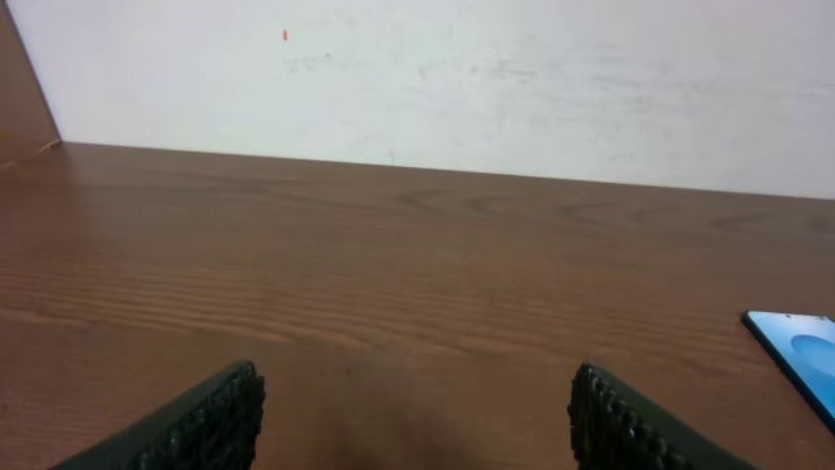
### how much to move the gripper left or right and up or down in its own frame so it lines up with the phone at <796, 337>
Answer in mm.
The gripper should go 309 mm right and 155 mm down.

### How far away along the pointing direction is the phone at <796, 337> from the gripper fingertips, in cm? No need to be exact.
Close to 20 cm.

